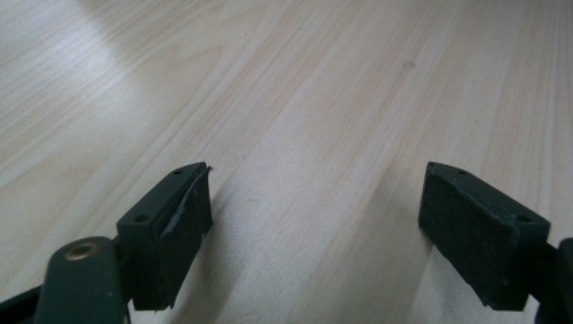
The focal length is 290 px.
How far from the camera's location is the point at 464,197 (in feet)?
0.225

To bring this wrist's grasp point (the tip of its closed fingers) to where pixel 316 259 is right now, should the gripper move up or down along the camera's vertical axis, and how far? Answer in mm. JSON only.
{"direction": "down", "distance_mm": 26}

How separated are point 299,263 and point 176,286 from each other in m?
0.042

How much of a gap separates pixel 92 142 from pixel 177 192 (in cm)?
7.4

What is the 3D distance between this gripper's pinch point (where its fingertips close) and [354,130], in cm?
3.2

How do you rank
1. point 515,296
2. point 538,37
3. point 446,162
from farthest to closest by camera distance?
point 538,37
point 446,162
point 515,296

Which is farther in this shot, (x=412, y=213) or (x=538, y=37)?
(x=538, y=37)

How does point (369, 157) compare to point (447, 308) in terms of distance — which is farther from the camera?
point (369, 157)

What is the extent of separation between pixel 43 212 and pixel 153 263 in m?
0.076

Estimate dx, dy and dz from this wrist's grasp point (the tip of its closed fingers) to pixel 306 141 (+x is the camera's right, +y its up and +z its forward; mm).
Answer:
(-1, 16, 10)

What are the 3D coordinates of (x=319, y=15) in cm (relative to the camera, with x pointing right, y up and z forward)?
(1.9, 8.3, 16.5)

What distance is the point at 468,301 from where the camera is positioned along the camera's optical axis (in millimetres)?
93

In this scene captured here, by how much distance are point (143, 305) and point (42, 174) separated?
8.6 cm

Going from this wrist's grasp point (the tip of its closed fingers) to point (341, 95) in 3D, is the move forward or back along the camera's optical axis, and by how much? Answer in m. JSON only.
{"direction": "forward", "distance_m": 0.023}

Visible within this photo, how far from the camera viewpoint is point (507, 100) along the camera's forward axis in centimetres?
13.5

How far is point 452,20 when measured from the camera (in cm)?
16.4

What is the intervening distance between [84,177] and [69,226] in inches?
0.77

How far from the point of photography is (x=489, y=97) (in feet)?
0.447

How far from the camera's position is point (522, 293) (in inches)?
2.37

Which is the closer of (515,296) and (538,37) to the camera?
(515,296)

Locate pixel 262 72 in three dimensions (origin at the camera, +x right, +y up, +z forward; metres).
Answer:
(-0.012, 0.044, 0.143)

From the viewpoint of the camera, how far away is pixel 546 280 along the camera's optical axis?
5.6 centimetres

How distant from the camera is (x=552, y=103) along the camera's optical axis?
135mm

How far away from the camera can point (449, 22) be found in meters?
0.163

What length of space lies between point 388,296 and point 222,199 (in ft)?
0.217

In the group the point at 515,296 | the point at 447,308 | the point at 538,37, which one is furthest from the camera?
the point at 538,37

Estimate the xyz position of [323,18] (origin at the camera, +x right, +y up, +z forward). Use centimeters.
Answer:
(2.1, 8.1, 16.4)
